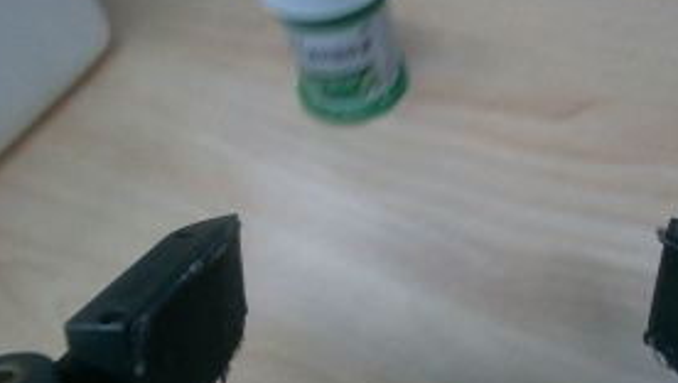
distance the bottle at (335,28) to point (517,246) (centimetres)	8.0
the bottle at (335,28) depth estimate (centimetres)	15.6
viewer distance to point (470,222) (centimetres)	15.1
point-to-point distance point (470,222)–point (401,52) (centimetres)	8.1
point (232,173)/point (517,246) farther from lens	point (232,173)
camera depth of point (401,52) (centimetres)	20.3
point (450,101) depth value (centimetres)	18.2
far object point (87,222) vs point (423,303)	point (87,222)
